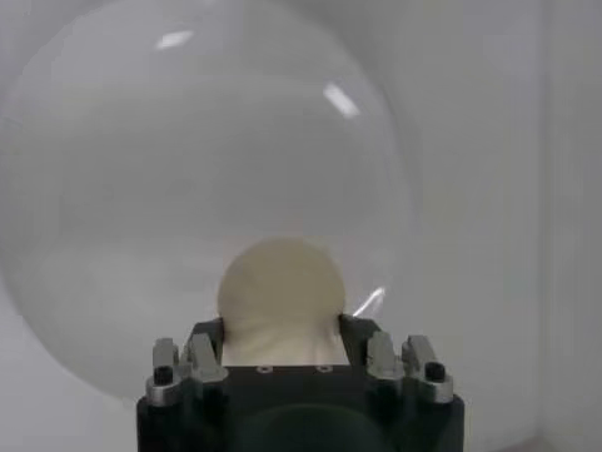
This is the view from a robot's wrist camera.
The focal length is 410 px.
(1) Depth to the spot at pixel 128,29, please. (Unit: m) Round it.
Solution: Roughly 0.28 meters
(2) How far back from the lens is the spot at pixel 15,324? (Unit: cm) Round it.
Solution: Roughly 27 centimeters
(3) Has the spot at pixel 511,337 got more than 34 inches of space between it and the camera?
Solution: No
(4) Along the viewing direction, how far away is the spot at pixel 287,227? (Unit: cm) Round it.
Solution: Roughly 34 centimeters
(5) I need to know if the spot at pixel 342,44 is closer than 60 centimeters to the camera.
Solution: Yes
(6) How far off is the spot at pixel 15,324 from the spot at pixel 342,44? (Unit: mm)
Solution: Roughly 321 millimeters
